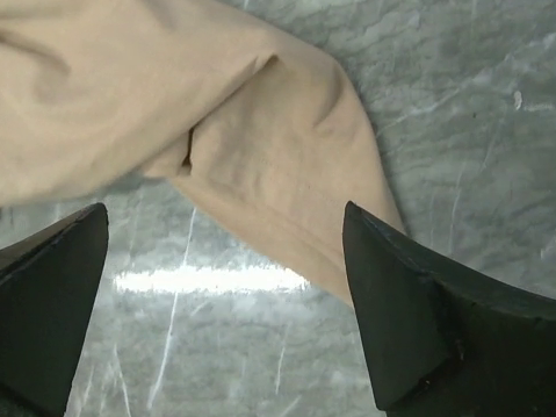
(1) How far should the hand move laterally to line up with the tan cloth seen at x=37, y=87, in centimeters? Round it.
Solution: 12 cm to the left.
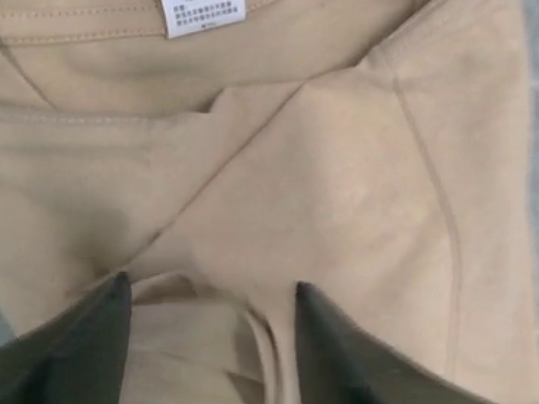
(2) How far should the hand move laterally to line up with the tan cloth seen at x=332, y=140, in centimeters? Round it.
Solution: 5 cm to the right.
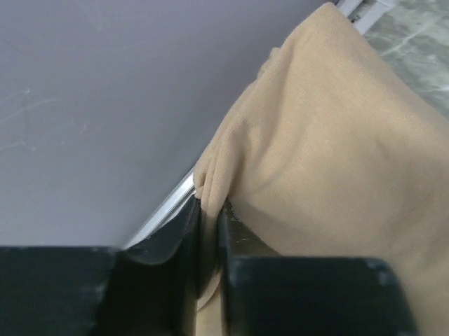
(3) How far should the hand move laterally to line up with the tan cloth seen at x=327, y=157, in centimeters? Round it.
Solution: 6 cm to the right.
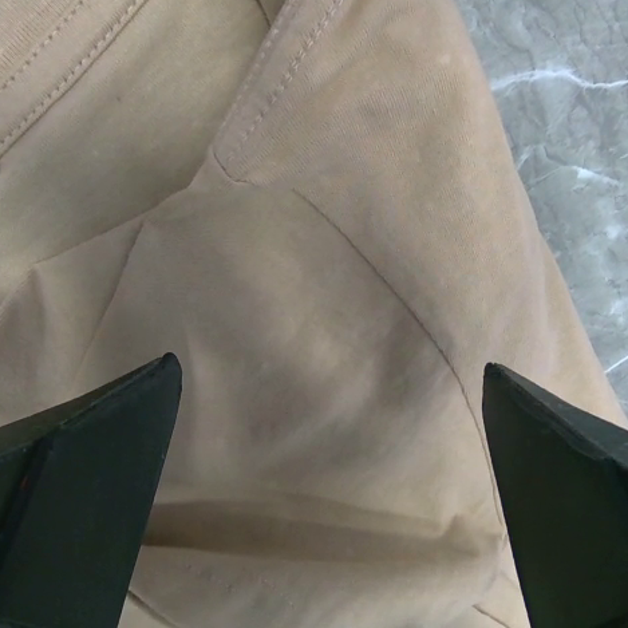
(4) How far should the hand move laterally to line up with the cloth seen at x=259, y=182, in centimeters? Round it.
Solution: 2 cm to the left.
